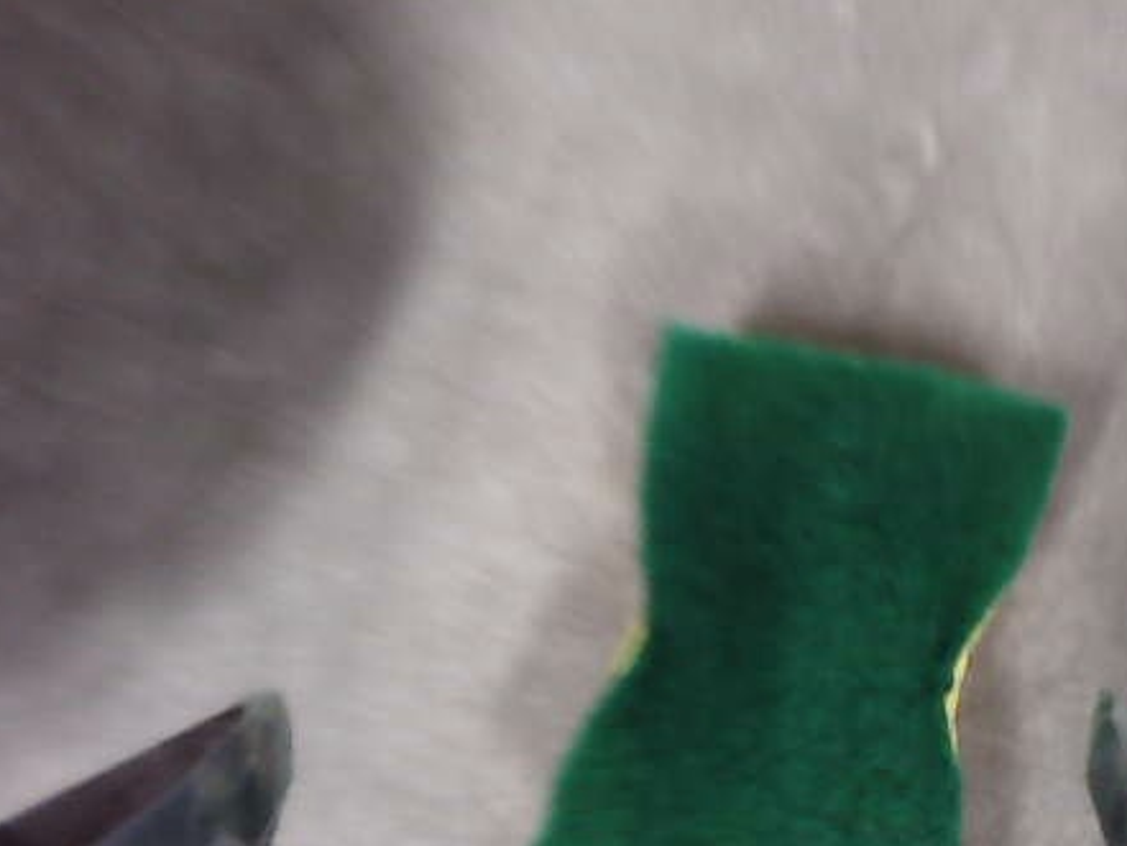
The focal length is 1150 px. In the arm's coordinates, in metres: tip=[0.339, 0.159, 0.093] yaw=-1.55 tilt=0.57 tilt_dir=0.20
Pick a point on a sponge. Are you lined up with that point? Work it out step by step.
Sponge: pixel (752, 824)
Going straight down, the gripper lands at: (724, 722)
Gap right in the picture ~ 0.005 m
Gap up in the picture ~ -0.015 m
Picture right, in the arm's axes = (cos(yaw), sin(yaw)) = (cos(-1.55), sin(-1.55)) = (0.021, -1.000)
Picture up, in the arm's axes = (-sin(yaw), cos(yaw)) = (1.000, 0.021)
Move = gap right * picture right + gap up * picture up = 0.005 * (0.021, -1.000) + (-0.015) * (1.000, 0.021) = (-0.015, -0.005) m
New position = tip + move = (0.339, 0.159) + (-0.015, -0.005) = (0.324, 0.154) m
Length of the move = sqrt((-0.015)**2 + (-0.005)**2) = 0.016 m
Lined up (within 0.02 m)? 0.016 < 0.02, so yes
